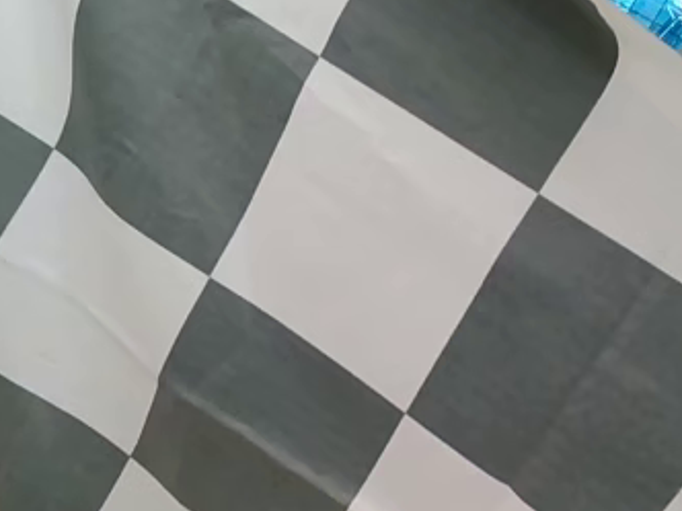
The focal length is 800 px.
Q: I'm wondering how far pixel (x=146, y=364) is from pixel (x=631, y=195). Give it in centimeters. Round it. Number only.
A: 34
Q: I want to know how far pixel (x=496, y=503) is from the camera. Give it in centimeters. Round it. Number only.
A: 44
Q: i need the depth for pixel (x=38, y=144)
Give it in centimeters. Round it. Number only.
A: 58
Q: Is the gap between the camera and pixel (x=280, y=491) smaller than 90 centimetres? Answer yes or no.
A: Yes.
Q: Verify: pixel (x=146, y=364) has smaller depth from the camera than pixel (x=609, y=304). Answer yes or no.
A: No.
